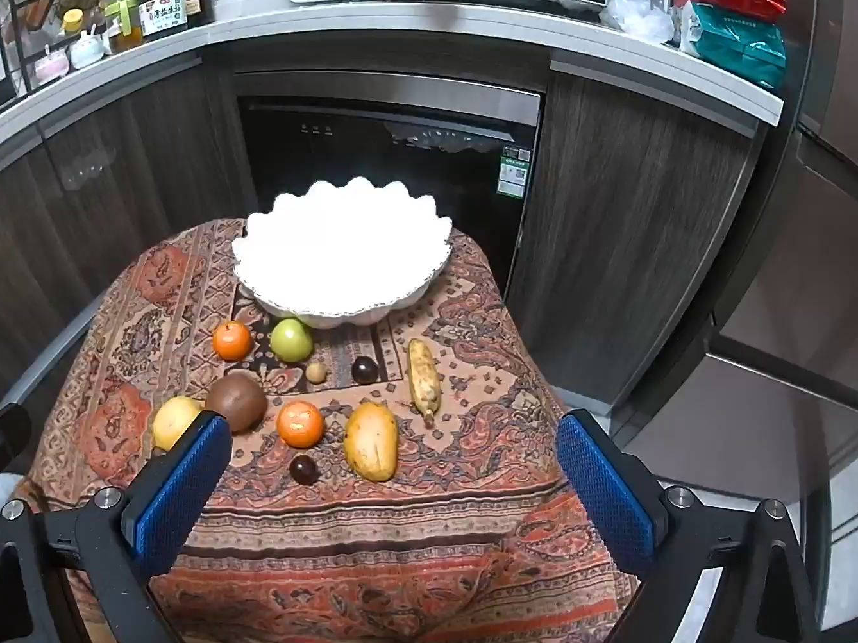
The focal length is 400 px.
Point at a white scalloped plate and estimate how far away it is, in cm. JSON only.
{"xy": [353, 253], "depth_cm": 56.9}
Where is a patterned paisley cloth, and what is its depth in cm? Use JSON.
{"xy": [467, 572], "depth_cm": 26.8}
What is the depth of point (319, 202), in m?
0.593
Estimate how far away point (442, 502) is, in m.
0.318
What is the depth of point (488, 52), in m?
0.465
